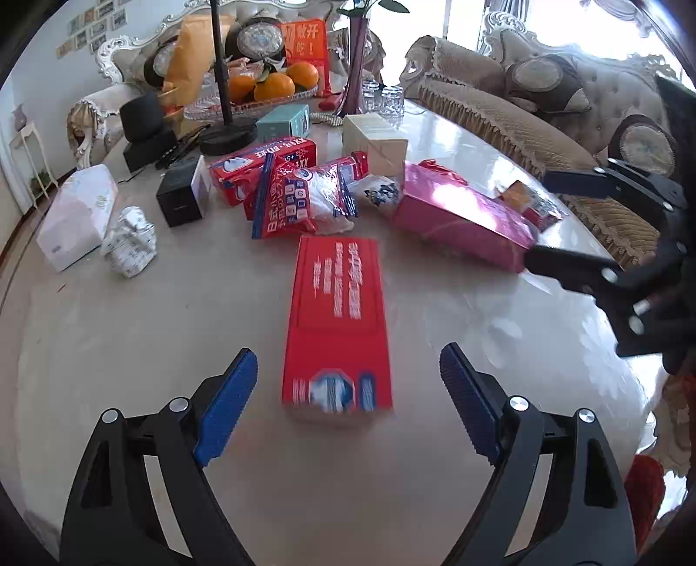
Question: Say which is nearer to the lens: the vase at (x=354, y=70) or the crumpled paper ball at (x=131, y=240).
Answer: the crumpled paper ball

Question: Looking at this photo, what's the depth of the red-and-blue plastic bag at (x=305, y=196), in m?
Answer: 0.186 m

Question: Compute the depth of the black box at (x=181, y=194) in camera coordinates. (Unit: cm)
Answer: 20.2 cm

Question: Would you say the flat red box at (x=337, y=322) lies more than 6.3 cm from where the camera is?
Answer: yes

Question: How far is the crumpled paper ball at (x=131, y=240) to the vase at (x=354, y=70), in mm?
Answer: 394 mm

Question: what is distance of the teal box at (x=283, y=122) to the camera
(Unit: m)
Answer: 0.275 m

